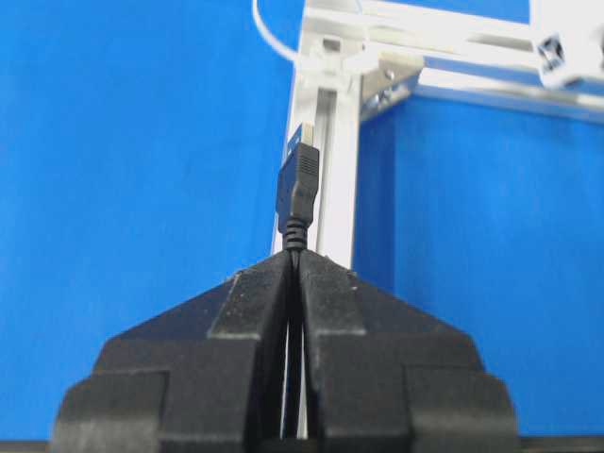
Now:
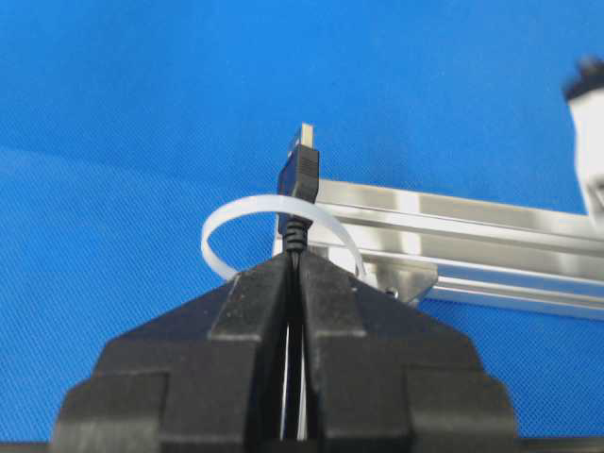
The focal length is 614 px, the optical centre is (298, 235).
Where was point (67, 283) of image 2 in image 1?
[142, 78]
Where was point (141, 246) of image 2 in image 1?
[196, 56]
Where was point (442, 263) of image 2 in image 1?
[428, 55]
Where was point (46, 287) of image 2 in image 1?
[127, 80]
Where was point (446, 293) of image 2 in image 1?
[432, 89]
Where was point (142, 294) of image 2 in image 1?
[199, 88]
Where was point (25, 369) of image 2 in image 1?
[116, 132]
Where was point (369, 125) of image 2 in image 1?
out of view
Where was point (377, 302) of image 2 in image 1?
on the gripper
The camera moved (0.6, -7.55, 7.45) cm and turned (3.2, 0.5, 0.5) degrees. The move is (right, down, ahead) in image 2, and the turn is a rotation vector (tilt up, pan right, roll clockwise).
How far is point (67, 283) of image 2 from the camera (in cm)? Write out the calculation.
Match in image 1: (142, 78)
Lens distortion: small
Without the rotation = (142, 78) rotated by (-3.2, -0.5, -0.5) degrees = (137, 115)
Parallax in y = 115 − 283 = -168 px
Pixels from centre = 115 − 235 = -120 px
Depth = (focal length × move down − pixels from centre × move ahead) ÷ parallax = (614 × (-7.55) − (-120) × 7.45) ÷ (-168) = (-4635.7 − (-894)) ÷ (-168) = -3741.7 ÷ (-168) = 22.3 cm
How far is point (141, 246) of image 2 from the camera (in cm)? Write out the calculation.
Match in image 1: (196, 56)
Lens distortion: small
Without the rotation = (196, 56) rotated by (-3.2, -0.5, -0.5) degrees = (191, 93)
Parallax in y = 93 − 246 = -153 px
Pixels from centre = 93 − 235 = -142 px
Depth = (focal length × move down − pixels from centre × move ahead) ÷ parallax = (614 × (-7.55) − (-142) × 7.45) ÷ (-153) = (-4635.7 − (-1057.9)) ÷ (-153) = -3577.8 ÷ (-153) = 23.4 cm
